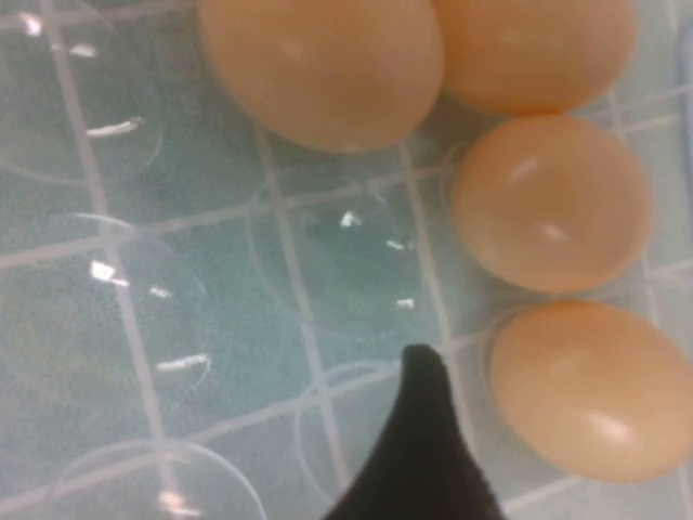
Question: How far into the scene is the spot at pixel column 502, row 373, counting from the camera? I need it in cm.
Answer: 17.0 centimetres.

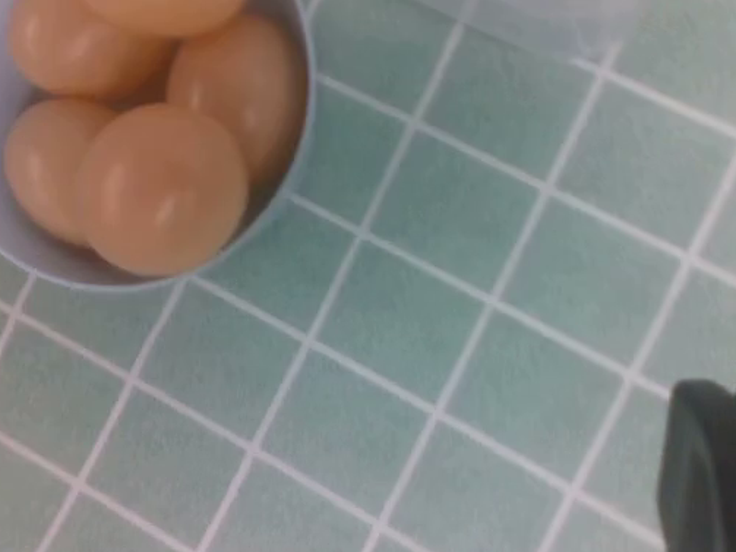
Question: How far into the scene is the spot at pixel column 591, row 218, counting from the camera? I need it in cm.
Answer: 27.7 centimetres.

